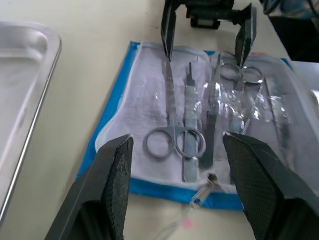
The camera is separated from the surface at (272,59) by 228 mm.
The actual distance between the instruments at (192,120) and the surface at (177,69) is close to 70 mm.
The depth of the surface at (309,112) is 182 mm.
Measured from the camera, the surface at (177,69) is 214 mm away.
Seen from the camera, the surface at (249,40) lies further off than the surface at (101,140) by about 43 mm.
